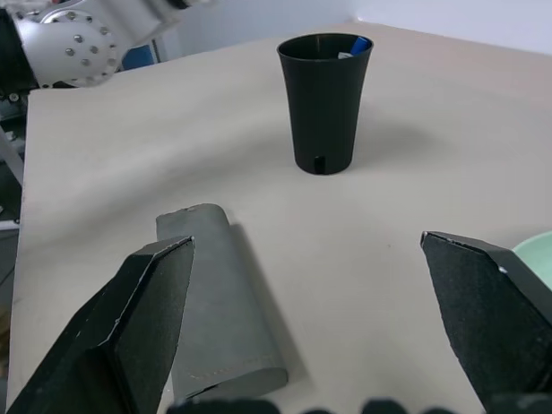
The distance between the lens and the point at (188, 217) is 26.0 centimetres.
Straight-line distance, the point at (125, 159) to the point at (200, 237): 21.1 centimetres.
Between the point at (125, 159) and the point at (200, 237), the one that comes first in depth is the point at (200, 237).
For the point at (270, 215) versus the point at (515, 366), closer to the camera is the point at (515, 366).
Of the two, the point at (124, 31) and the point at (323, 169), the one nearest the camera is the point at (124, 31).
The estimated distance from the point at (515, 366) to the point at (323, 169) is 26.8 centimetres.
